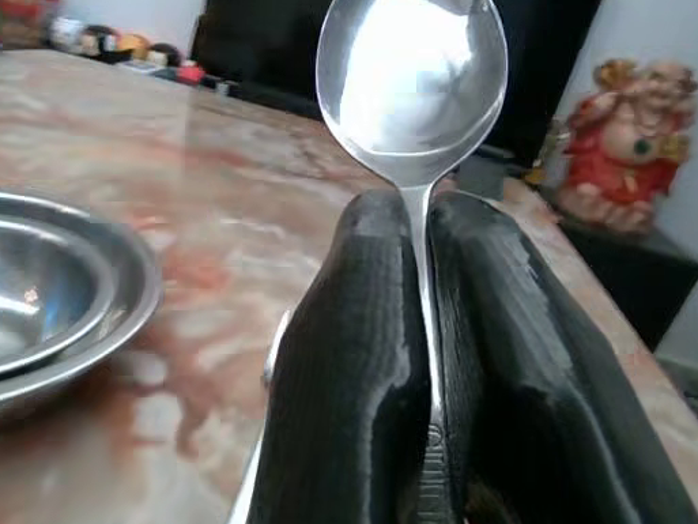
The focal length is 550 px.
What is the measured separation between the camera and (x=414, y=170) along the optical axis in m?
0.114

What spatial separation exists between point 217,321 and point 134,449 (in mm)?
103

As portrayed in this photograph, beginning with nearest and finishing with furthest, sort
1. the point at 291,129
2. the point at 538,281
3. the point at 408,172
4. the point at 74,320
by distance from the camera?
the point at 538,281
the point at 408,172
the point at 74,320
the point at 291,129

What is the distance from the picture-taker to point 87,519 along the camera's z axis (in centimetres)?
18.1

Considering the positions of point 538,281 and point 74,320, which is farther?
point 74,320

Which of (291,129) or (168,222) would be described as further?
(291,129)

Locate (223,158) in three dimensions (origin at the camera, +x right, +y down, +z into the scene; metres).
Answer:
(-0.136, -0.112, 0.583)

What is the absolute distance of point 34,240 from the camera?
0.256m

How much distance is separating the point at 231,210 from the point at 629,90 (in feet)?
4.528

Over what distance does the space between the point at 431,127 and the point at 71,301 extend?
0.190 m

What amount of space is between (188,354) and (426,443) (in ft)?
0.752

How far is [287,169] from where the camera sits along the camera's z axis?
607 mm

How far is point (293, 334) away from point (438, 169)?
0.059 metres

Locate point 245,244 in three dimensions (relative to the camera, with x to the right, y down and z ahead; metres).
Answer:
(-0.077, -0.013, 0.405)

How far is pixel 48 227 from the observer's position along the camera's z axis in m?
0.263

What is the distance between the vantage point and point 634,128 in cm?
147.4

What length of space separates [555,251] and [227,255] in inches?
14.68

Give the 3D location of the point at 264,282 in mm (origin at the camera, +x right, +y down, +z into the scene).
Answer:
(-56, 13, 363)

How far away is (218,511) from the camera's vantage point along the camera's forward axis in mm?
200

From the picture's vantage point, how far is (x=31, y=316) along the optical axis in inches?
9.20

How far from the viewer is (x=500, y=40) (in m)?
0.116

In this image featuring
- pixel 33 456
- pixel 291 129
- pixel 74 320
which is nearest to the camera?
pixel 33 456

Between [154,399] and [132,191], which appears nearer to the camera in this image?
[154,399]
